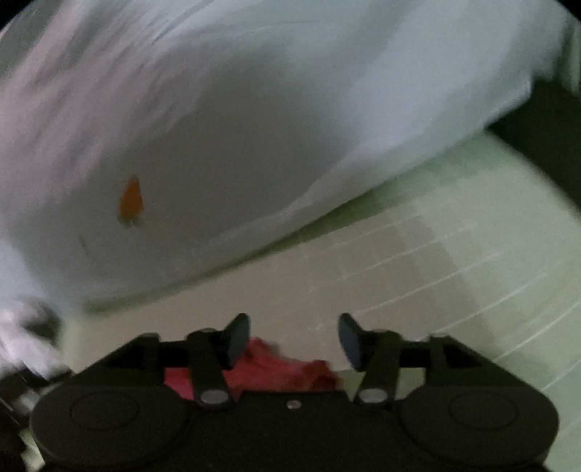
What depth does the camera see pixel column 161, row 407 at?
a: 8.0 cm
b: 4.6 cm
b
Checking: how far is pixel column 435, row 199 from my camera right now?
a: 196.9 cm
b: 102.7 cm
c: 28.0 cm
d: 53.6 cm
c
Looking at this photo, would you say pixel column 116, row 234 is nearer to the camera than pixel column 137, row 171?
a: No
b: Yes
a
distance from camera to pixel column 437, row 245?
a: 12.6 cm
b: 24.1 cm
b
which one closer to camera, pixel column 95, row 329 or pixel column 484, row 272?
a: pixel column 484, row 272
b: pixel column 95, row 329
a
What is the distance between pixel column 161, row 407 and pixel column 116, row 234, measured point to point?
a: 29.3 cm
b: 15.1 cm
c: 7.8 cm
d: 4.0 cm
a
